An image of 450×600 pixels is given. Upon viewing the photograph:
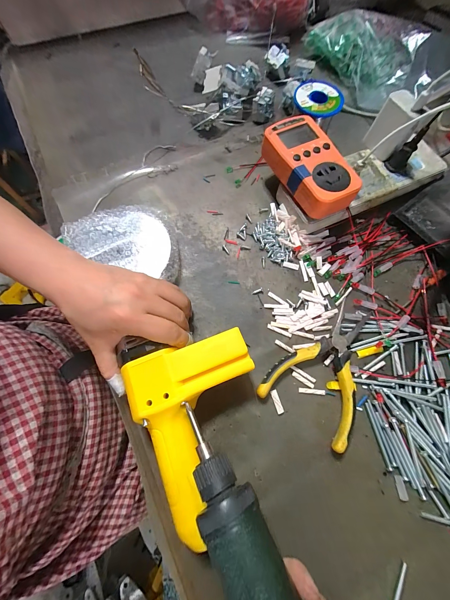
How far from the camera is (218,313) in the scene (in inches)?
11.04

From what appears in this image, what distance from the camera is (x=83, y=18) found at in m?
0.404

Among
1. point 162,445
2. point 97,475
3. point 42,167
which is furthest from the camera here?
point 42,167

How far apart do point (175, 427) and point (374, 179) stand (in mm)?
374

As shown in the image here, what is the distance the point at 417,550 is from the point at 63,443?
350mm

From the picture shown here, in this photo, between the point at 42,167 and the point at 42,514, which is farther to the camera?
the point at 42,167

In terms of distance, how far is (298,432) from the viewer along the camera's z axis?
24.3 centimetres

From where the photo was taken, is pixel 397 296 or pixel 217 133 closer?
pixel 397 296

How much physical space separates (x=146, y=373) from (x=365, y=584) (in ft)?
0.868

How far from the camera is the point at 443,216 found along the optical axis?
31.6cm

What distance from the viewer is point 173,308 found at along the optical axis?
228 mm

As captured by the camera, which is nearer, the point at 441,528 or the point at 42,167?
the point at 441,528

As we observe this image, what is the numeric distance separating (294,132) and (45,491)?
0.460 metres

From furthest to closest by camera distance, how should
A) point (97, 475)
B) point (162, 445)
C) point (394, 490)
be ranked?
point (97, 475) → point (394, 490) → point (162, 445)

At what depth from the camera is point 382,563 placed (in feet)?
0.694

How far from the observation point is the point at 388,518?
22.3 cm

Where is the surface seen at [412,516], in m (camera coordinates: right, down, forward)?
(0.177, 0.205, 0.223)

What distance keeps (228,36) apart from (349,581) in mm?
796

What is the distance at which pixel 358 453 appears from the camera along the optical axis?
0.238m

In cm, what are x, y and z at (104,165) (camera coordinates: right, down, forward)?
(-17.3, -19.2, 33.8)

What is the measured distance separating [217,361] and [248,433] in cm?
8.9

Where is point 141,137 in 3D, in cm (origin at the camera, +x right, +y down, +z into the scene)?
(-12.8, -25.0, 36.3)

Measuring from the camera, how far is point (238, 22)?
0.449 m
